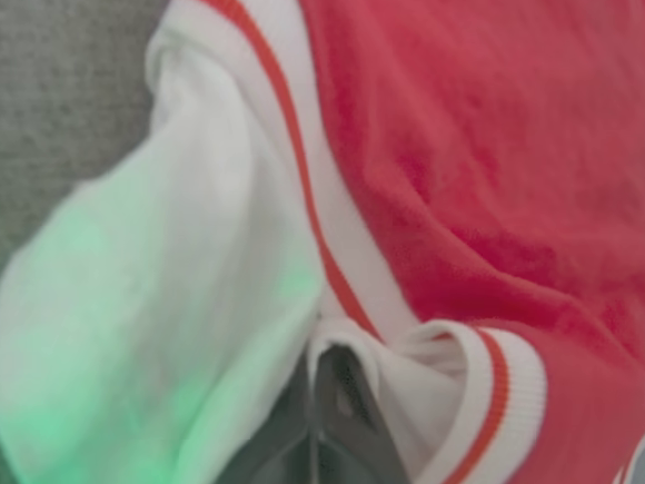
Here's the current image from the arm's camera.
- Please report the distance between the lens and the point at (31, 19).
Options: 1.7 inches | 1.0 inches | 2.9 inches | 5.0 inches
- 2.9 inches
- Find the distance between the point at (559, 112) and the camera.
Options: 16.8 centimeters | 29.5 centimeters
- 16.8 centimeters
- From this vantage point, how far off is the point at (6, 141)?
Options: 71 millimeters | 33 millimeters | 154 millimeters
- 71 millimeters
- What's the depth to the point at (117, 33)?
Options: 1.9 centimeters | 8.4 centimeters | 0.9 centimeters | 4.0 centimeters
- 8.4 centimeters
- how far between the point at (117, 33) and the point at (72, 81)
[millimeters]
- 12 millimeters
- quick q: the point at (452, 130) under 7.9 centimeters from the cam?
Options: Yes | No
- No
